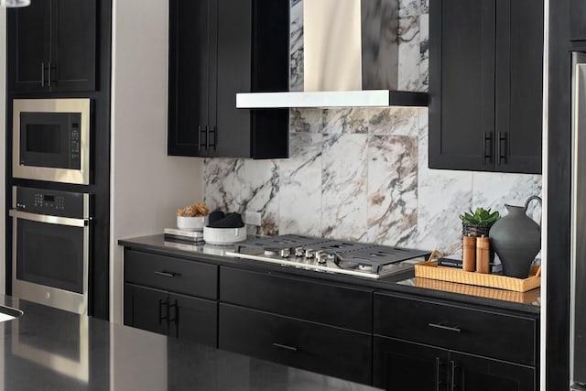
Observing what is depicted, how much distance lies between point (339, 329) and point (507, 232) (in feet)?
2.62

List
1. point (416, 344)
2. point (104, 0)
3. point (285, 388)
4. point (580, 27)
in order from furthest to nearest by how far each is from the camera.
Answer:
point (104, 0) > point (416, 344) > point (580, 27) > point (285, 388)

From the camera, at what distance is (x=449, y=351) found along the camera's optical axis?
3197 millimetres

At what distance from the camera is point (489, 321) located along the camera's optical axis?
3.10 metres

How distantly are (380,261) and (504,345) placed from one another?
29.3 inches

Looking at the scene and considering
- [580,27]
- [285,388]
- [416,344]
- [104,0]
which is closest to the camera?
[285,388]

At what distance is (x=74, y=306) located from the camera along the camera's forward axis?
455 centimetres

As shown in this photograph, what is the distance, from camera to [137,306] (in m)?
4.38

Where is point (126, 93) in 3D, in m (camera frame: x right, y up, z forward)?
(-0.87, 0.53, 4.45)

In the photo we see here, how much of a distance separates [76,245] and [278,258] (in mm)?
1326

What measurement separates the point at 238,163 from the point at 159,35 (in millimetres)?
822

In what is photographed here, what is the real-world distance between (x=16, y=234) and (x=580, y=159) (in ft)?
10.9

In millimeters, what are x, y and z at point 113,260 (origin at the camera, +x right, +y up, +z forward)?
(-937, -340, 4434)

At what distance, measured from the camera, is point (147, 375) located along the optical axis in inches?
83.8

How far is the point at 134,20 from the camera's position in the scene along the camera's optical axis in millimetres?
4445

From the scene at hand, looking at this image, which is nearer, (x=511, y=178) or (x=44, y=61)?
(x=511, y=178)

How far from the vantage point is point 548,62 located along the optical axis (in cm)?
287

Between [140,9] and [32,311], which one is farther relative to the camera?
[140,9]

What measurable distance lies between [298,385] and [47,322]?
3.25ft

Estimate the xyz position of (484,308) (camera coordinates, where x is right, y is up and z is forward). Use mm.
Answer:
(705, -414, 3115)

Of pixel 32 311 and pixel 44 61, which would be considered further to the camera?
pixel 44 61

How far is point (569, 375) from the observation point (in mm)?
2879

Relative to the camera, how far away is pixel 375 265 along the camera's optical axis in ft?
11.5
